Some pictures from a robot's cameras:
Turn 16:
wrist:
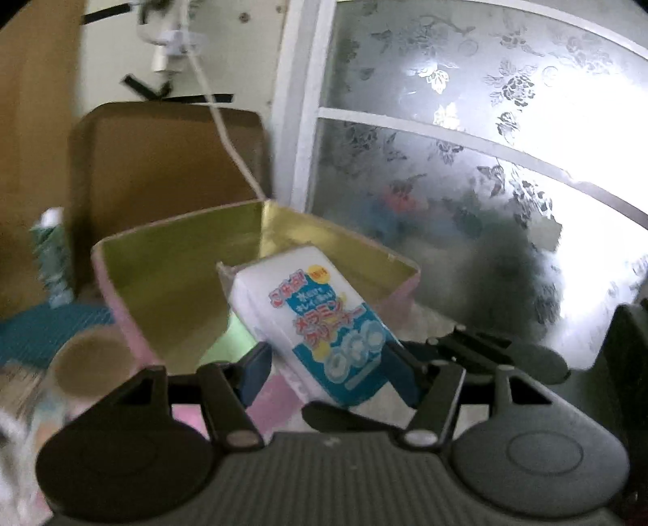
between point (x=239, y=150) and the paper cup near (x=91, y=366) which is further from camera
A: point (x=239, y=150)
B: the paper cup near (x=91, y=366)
A
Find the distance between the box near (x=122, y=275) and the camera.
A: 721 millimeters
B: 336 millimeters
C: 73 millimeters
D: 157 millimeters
B
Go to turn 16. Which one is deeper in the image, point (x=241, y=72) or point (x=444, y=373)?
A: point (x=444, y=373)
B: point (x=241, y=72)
B
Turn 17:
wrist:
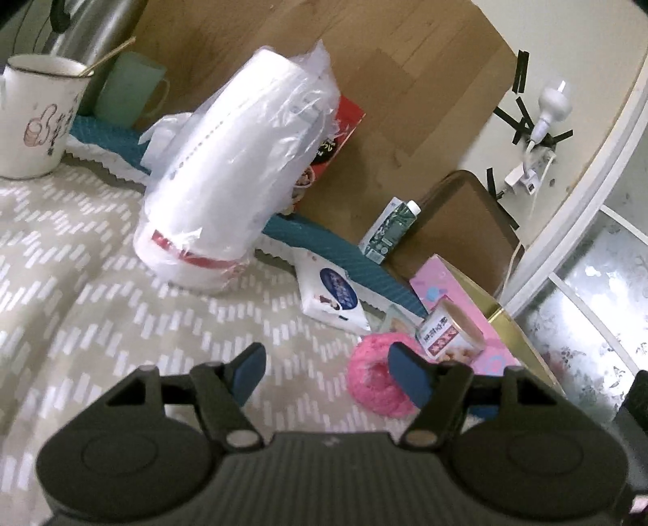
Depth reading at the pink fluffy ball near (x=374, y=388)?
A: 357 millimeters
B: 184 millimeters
B
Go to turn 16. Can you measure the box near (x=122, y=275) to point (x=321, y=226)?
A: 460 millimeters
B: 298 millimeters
B
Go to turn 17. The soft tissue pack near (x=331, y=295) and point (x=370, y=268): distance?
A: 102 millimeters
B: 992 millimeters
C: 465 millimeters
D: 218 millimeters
D
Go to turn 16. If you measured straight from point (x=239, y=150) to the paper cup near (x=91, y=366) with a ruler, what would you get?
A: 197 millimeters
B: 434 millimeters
B
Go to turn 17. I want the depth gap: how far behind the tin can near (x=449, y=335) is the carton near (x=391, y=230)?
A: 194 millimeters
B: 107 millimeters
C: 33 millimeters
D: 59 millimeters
A
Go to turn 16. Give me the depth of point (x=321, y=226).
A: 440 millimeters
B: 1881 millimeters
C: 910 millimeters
A
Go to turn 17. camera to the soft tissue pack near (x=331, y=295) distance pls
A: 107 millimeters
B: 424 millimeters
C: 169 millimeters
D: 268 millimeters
D
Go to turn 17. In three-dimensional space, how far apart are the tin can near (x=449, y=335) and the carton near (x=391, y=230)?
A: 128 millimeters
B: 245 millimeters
B
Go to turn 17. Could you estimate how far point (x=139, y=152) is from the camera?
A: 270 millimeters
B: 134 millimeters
A
